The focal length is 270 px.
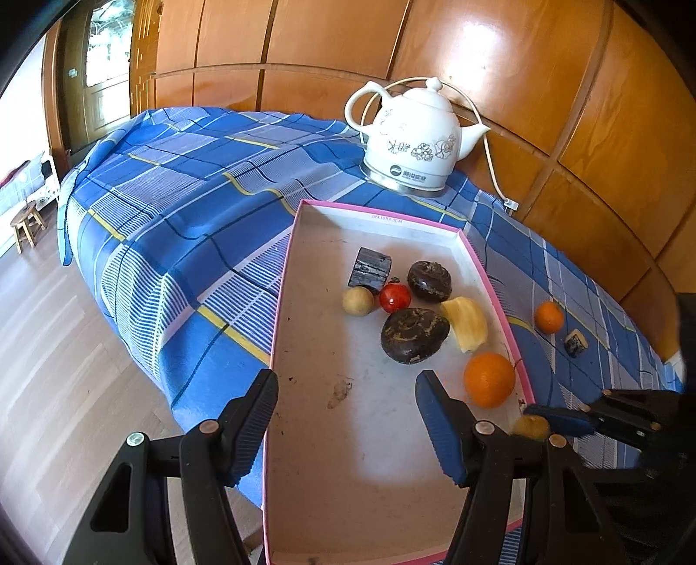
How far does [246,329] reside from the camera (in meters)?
0.186

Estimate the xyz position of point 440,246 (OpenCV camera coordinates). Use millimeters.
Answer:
(111, -67, 297)

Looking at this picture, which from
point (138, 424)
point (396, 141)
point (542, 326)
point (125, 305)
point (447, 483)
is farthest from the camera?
point (138, 424)

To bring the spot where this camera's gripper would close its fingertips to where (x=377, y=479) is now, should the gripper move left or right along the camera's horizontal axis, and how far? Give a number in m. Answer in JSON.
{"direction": "right", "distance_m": 0.020}

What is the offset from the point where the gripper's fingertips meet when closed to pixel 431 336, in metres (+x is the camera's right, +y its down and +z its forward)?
(0.056, -0.013, 0.036)

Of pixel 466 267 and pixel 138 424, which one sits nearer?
pixel 466 267

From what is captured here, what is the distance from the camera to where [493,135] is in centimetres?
40.6

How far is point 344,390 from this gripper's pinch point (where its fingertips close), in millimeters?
47

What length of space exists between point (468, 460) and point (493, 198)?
0.582 metres

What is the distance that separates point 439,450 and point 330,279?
0.578 feet

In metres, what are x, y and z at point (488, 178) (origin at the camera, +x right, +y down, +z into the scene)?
(0.306, -0.269, 0.470)

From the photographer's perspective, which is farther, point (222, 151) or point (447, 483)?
point (222, 151)

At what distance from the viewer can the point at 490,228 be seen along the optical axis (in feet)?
1.221

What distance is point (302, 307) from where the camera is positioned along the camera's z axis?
208 millimetres

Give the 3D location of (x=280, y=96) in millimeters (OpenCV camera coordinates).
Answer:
(-180, -576, 562)

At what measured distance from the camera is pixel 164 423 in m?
0.555

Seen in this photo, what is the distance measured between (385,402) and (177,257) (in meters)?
0.224

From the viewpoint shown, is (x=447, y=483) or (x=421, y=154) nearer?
(x=447, y=483)

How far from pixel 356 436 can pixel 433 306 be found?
13.5 cm

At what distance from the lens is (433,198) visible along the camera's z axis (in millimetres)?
402

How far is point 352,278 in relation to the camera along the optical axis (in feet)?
0.686

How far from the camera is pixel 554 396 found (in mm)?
172

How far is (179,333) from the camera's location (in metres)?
0.175

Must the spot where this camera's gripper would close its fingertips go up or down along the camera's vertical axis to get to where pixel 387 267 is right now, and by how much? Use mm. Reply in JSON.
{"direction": "up", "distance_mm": 63}

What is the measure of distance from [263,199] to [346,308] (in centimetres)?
16.5

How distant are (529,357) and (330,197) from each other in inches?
11.63

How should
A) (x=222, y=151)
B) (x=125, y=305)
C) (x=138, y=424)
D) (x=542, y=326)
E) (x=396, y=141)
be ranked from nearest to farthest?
(x=125, y=305)
(x=542, y=326)
(x=396, y=141)
(x=222, y=151)
(x=138, y=424)
